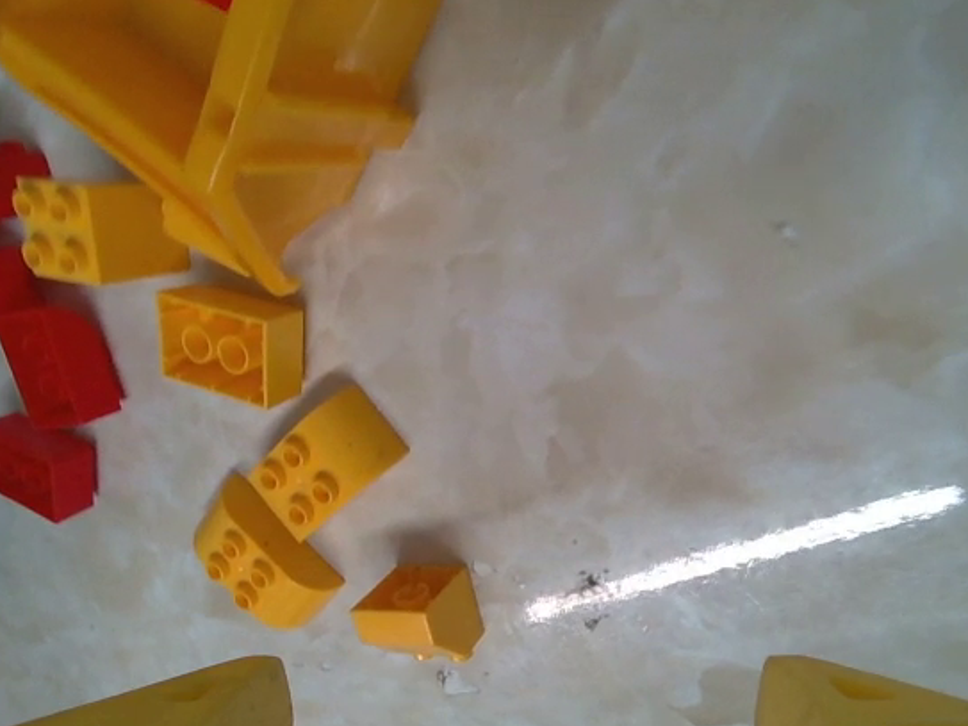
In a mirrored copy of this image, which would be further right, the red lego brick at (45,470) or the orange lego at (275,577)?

The red lego brick

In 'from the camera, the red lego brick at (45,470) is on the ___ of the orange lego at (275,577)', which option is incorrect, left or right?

Right

